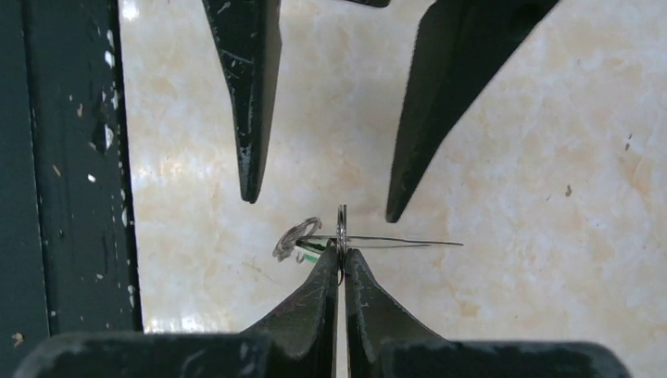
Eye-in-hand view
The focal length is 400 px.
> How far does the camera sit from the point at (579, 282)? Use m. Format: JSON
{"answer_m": 0.360}
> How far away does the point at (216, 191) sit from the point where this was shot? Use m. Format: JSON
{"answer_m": 0.335}
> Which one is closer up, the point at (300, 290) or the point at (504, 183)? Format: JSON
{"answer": "point at (300, 290)"}
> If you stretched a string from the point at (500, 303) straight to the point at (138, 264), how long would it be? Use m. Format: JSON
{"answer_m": 0.314}
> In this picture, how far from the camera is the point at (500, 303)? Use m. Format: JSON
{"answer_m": 0.354}
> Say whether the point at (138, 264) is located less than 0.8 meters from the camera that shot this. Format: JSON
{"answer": true}
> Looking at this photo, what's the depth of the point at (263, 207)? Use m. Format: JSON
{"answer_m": 0.338}
